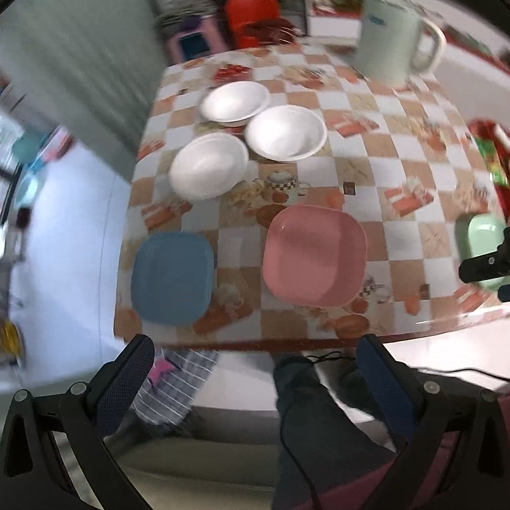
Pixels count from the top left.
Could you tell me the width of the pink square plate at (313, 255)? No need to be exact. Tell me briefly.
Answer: roughly 154 mm
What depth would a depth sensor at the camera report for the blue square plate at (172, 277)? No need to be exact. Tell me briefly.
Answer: Close to 367 mm.
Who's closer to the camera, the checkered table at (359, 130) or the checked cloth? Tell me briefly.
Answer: The checkered table sits closer.
